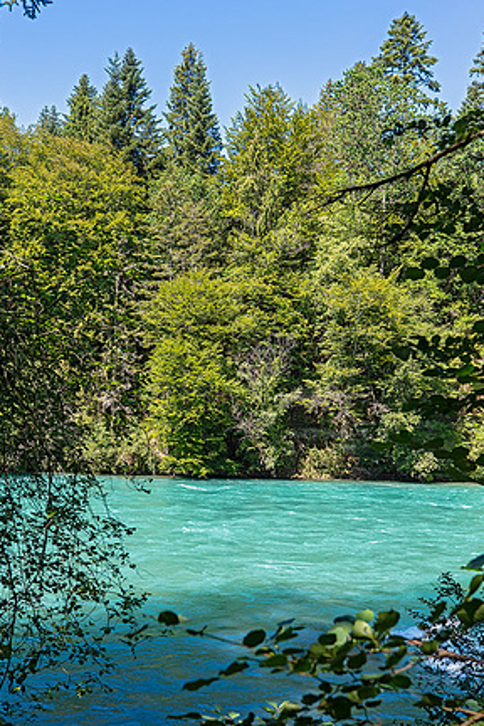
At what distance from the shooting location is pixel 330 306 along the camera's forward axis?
32522mm

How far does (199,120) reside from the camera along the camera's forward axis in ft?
162

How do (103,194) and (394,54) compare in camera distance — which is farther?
(394,54)

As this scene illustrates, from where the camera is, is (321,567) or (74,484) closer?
(74,484)

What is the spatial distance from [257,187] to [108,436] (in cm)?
3147

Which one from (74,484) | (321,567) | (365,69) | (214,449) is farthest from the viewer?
(365,69)

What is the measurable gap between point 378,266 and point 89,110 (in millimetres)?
26298

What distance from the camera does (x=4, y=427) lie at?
4.01 meters

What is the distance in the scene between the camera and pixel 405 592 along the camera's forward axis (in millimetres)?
12105

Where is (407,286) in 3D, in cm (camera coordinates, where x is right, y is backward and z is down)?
(650, -3105, -297)

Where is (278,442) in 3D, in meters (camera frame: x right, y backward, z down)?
(1.46, -31.15, 3.25)

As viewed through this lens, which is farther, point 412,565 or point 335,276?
point 335,276

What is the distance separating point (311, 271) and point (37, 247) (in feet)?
96.6

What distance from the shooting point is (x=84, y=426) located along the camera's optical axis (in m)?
4.41

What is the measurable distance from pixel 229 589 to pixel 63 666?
4551 millimetres

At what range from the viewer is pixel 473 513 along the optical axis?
2103cm

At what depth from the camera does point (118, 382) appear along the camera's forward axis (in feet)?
15.5

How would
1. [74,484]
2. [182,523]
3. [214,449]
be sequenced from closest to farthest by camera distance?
[74,484]
[182,523]
[214,449]

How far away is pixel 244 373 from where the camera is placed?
3256cm

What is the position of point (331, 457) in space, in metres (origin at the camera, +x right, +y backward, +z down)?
(3.66, -31.39, 3.89)

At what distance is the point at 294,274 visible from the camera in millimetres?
33998

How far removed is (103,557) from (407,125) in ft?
9.78

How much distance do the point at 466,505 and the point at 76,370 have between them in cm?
2038
